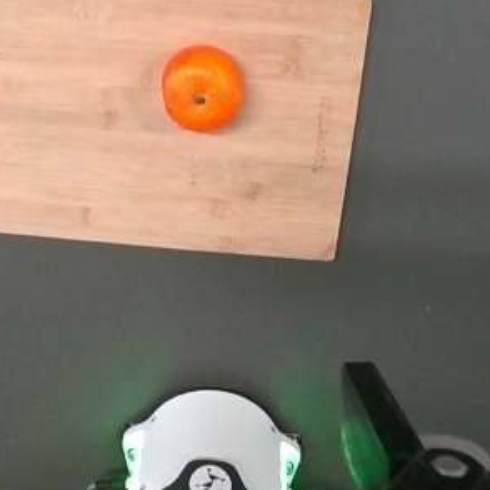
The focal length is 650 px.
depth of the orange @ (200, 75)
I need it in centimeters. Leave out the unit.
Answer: 49.6
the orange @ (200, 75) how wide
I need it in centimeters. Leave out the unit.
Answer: 6.4
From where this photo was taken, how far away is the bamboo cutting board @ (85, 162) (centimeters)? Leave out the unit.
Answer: 58.0
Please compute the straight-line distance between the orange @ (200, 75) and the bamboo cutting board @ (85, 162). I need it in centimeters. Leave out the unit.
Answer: 14.8
